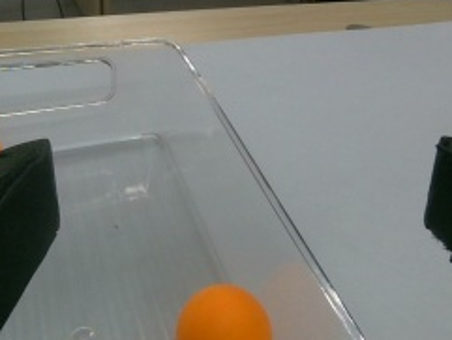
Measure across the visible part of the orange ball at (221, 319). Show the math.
True size ≈ 3.7 cm
Endpoints: (179, 319), (267, 319)
Size in pixels = 267 − 179 = 88 px
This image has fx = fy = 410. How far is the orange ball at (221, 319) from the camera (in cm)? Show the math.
Depth = focal length × true size ÷ size in pixels = 410 × 3.7 ÷ 88 = 17.2 cm
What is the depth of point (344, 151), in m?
0.309
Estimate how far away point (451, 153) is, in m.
0.080
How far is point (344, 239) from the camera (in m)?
0.250
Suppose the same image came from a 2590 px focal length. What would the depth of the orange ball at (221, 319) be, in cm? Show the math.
Depth = focal length × true size ÷ size in pixels = 2590 × 3.7 ÷ 88 = 108.9 cm
